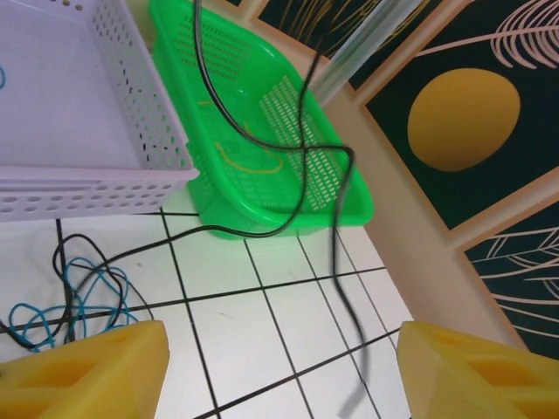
Which way must the perforated lilac plastic basket located at (93,139) move to reach the bright green basket located at (225,188), left or right? right
Does a forward translation of 11 centimeters carry the gripper's fingertips past the point level with the bright green basket located at (225,188)? nope
Is it true that advancing the gripper 20 centimeters would make its fingertips undershoot the perforated lilac plastic basket located at (93,139)? yep
